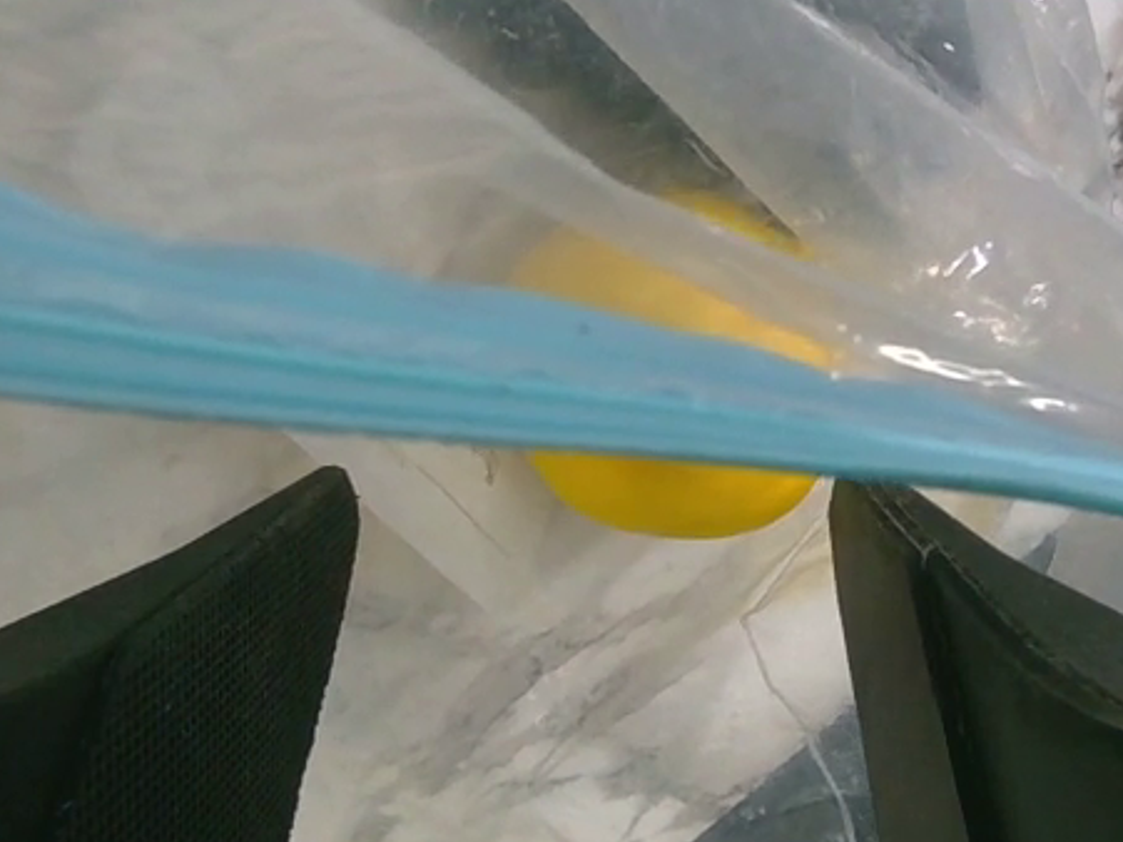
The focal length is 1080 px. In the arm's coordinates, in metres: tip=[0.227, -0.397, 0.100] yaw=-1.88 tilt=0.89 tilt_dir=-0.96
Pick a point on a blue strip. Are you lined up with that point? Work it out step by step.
Blue strip: pixel (327, 342)
Spot straight below the gripper: (343, 374)
Error right in the image ≈ -0.005 m
Error up in the image ≈ 0.008 m
Image right, in the arm's axes = (cos(yaw), sin(yaw)) = (cos(-1.88), sin(-1.88)) = (-0.304, -0.953)
Image up, in the arm's axes = (-sin(yaw), cos(yaw)) = (0.953, -0.304)
Move = error right * image right + error up * image up = -0.005 * (-0.304, -0.953) + 0.008 * (0.953, -0.304) = (0.009, 0.002) m
Goal = tip + move = (0.227, -0.397) + (0.009, 0.002) = (0.236, -0.395) m
Distance to move = sqrt(0.009^2 + 0.002^2) = 0.009 m
Lined up (within 0.02 m)? 0.009 < 0.02, so yes
